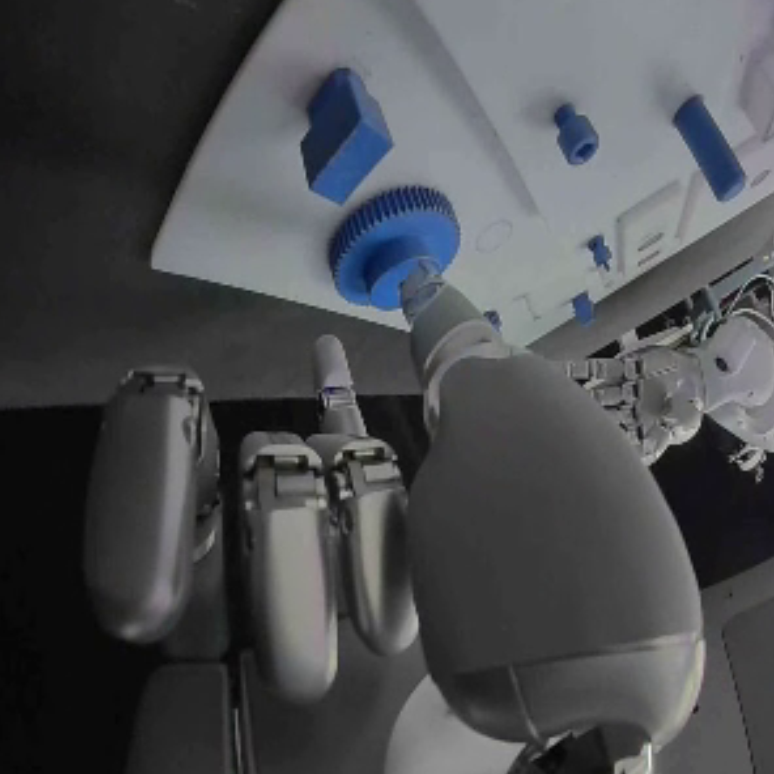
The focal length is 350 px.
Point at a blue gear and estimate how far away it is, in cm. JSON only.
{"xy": [383, 241], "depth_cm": 13.4}
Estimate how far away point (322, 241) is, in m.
0.138
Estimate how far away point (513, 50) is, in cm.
7.7
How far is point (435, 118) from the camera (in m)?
0.104
